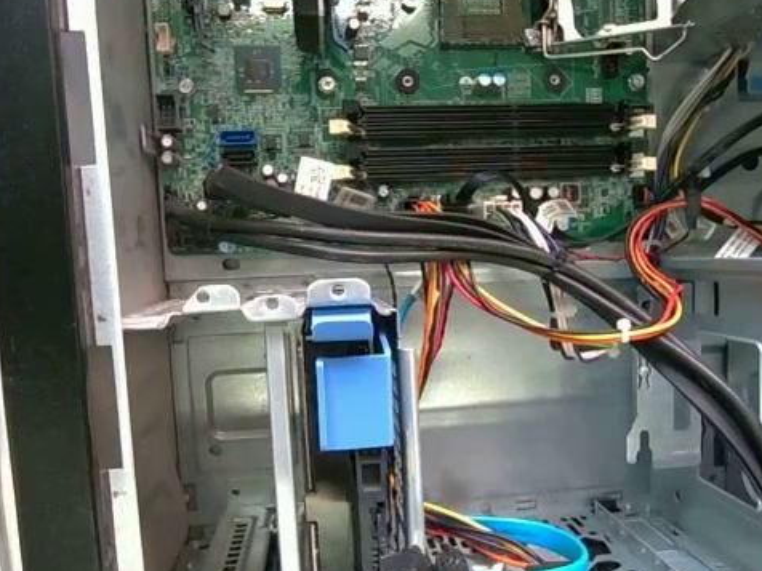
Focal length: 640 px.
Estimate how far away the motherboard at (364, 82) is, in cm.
31.7
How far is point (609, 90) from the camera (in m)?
0.322
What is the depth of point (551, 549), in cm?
21.7
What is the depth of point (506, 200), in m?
0.302
